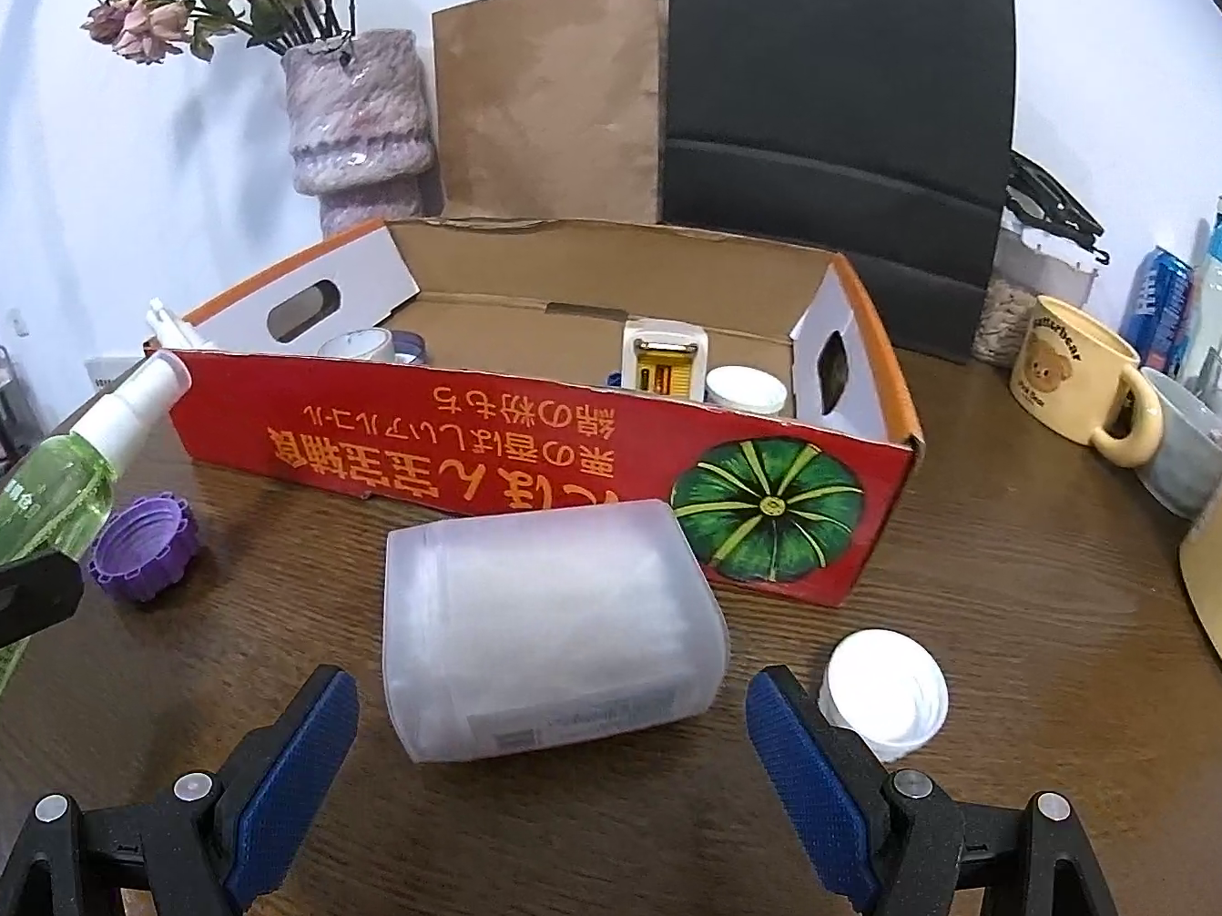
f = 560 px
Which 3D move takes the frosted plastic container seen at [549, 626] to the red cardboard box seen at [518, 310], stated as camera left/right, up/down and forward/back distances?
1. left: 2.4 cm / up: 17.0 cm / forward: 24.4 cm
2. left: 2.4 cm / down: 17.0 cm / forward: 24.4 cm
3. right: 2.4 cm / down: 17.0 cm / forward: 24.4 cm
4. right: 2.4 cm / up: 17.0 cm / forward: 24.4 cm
1
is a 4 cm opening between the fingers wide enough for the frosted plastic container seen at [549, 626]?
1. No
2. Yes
1
